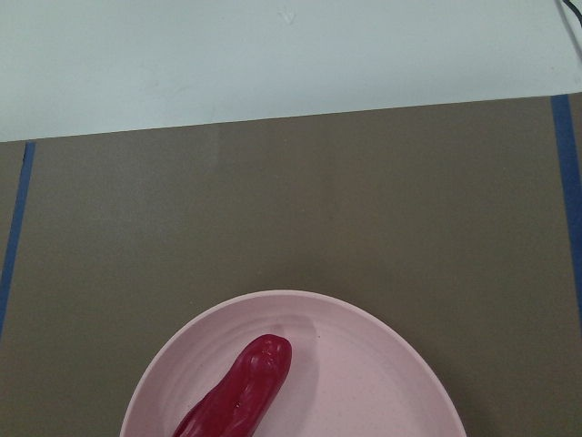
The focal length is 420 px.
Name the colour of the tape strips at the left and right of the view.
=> The tape strips are blue.
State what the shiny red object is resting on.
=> The shiny red object is resting on a pink plate.
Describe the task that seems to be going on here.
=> It looks like a pick-and-place task with a red, pepper-like object and a plate, though it isn't clear whether the object is being put down or picked up.
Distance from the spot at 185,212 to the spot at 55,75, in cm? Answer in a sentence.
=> A straight line from the spot at 55,75 to the spot at 185,212 would be 32.2 cm long.
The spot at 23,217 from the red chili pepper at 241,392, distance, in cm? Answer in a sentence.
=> distance from the spot at 23,217 to the red chili pepper at 241,392 is roughly 24.2 cm
